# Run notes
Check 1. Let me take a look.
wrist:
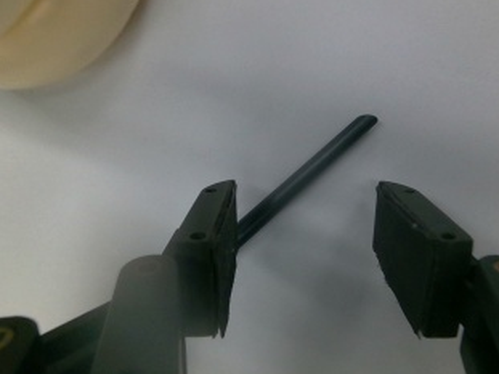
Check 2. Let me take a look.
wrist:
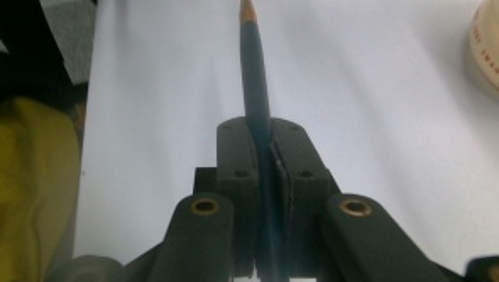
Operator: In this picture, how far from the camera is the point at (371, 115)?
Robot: About 24.5 cm
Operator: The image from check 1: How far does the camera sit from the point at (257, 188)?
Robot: About 11.7 cm
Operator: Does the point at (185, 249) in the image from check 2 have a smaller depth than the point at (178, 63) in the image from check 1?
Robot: Yes
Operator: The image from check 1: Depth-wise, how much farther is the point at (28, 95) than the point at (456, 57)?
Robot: About 4.1 cm
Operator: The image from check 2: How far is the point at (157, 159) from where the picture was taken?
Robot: About 24.3 cm
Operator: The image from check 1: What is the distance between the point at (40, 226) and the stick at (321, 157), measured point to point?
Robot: About 11.4 cm
